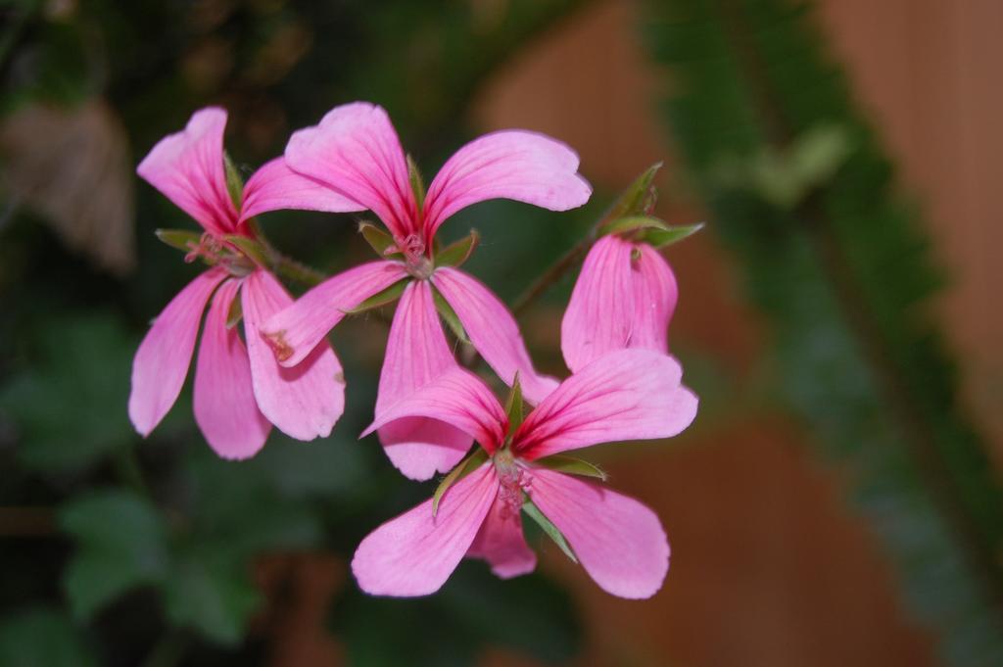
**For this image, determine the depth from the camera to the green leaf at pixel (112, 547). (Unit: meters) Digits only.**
0.235

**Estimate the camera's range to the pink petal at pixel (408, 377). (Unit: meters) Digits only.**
0.181

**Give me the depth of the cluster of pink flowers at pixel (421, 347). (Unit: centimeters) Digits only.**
18.1

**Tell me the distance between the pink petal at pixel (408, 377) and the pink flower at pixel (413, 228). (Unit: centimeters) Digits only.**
2.1

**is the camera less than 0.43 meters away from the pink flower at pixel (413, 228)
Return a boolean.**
True

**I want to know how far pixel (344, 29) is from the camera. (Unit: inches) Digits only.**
12.6

